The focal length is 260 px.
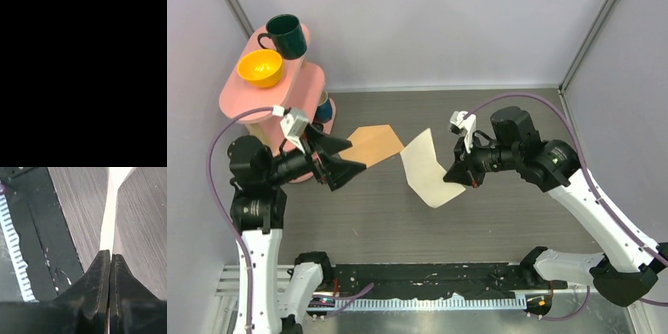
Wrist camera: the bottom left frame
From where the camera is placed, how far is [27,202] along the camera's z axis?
0.52 meters

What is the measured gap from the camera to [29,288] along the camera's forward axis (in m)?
0.51

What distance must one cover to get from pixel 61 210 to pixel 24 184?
97mm

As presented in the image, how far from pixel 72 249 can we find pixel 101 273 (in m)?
0.38

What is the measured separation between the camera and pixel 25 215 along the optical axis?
0.52 meters

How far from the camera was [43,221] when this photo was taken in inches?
19.87

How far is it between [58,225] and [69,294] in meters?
0.41

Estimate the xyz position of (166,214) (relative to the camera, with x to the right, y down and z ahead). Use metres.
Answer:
(0.140, -0.061, 0.428)

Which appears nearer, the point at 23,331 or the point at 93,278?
the point at 23,331

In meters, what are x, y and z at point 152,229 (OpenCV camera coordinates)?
(0.117, -0.035, 0.436)

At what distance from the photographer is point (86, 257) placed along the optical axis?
0.47 m

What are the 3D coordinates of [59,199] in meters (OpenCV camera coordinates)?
(-0.045, -0.096, 0.497)

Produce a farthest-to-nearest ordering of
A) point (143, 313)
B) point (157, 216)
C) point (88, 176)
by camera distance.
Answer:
point (88, 176) > point (157, 216) > point (143, 313)

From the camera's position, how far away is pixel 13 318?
35 mm

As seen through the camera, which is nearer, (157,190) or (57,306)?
(57,306)

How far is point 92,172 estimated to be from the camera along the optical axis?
476mm

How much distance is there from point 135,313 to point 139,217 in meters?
0.42

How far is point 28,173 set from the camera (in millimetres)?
519

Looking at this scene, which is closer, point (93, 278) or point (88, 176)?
point (93, 278)

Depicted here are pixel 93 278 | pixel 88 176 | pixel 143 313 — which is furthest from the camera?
pixel 88 176

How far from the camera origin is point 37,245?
0.51m

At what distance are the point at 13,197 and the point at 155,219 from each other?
27.9 cm

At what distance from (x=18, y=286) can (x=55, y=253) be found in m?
0.10
